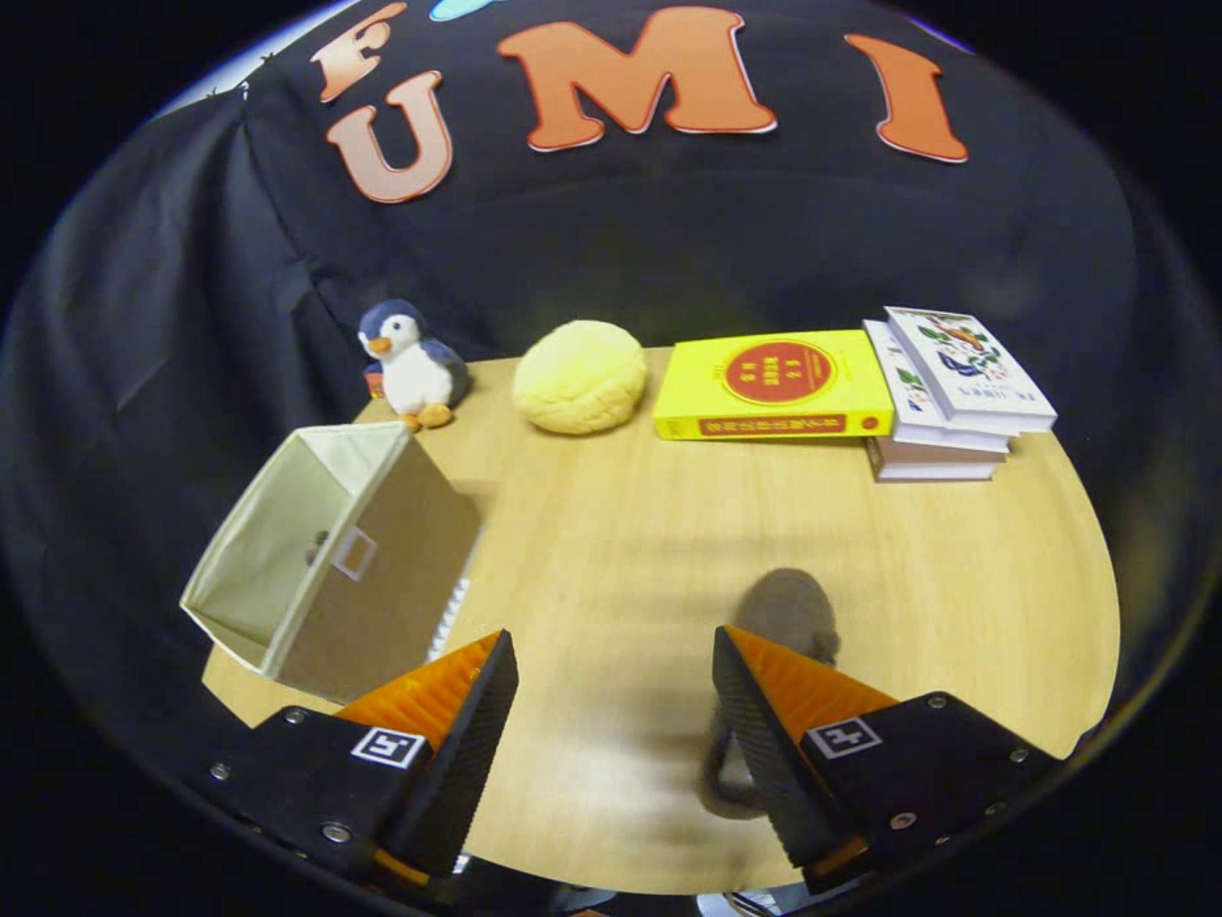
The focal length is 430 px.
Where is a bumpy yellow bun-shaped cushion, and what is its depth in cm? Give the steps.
Pixel: (578, 382)
Edges: (514, 377), (645, 377)
Span in pixels = 645 - 514 = 131 px
Physical span ≈ 15.5 cm
Depth = focal length · physical span / span in pixels = 430 · 15.5 / 131 = 50.9 cm
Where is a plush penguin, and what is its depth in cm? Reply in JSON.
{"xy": [427, 378], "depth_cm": 58.8}
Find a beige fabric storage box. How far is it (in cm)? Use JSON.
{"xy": [329, 624], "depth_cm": 24.9}
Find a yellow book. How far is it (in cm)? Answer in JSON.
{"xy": [759, 385], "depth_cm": 46.6}
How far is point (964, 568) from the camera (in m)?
0.297
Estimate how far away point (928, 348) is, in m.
0.403
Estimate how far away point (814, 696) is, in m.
0.086
